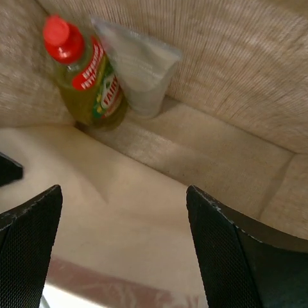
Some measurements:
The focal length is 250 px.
1. How far is the white tube @ [139, 67] in front of your fingers, counting only the direction they point in m? Answer in JSON.
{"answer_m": 0.123}
2. So is the white tube @ [139, 67] left of the fingers, or right of them? Answer in JSON.
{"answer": "right"}
3. What's the approach-axis offset to the red cap @ [63, 40] from the fingertips in m? Answer in JSON.
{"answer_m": 0.100}
4. How big is the sideways gap from the hand to the red cap @ [63, 40], and which way in m? Answer in JSON. Count right as positive.
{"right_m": -0.044}
